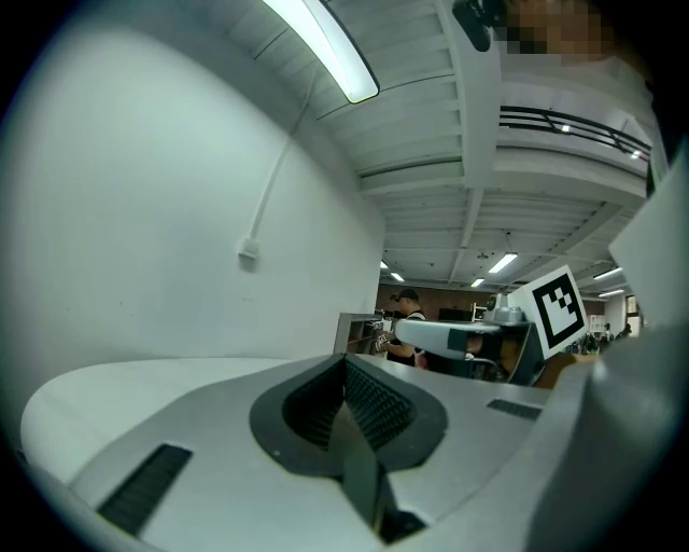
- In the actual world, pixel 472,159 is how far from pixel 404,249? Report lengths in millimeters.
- Somewhere around 2694 millimeters.
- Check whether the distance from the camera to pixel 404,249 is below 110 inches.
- no
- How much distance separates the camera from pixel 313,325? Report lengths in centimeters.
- Estimated at 126.5 centimeters.
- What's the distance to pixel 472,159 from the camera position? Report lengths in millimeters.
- The depth is 925 millimeters.
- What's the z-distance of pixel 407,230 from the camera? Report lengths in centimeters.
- Maybe 287.7 centimeters.
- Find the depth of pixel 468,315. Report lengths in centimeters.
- Its depth is about 479.5 centimeters.
